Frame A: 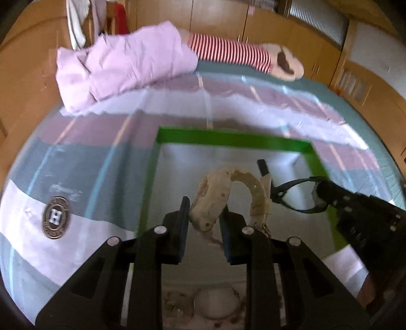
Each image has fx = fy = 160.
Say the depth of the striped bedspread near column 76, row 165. 23.7 cm
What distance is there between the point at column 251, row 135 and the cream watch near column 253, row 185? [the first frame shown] 13.5 cm
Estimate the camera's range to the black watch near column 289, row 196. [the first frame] 24.6 cm
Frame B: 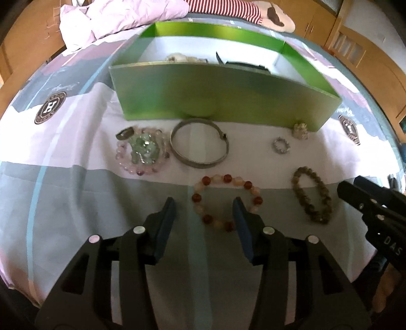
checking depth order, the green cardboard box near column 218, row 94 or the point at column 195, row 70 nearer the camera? the point at column 195, row 70
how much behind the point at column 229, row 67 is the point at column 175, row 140 4.3 cm
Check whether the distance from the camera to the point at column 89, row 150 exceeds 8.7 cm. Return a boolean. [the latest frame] true
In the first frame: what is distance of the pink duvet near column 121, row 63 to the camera 38.1 cm
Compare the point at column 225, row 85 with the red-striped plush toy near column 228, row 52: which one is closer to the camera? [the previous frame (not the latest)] the point at column 225, row 85
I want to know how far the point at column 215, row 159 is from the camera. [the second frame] 15.2 cm
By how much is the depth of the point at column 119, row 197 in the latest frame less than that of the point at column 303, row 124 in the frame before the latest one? 30.2 cm
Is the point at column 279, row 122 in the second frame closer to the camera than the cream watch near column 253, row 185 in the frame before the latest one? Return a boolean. false
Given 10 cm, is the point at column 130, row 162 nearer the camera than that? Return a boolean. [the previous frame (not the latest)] false
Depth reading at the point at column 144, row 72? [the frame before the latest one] 42.2 cm
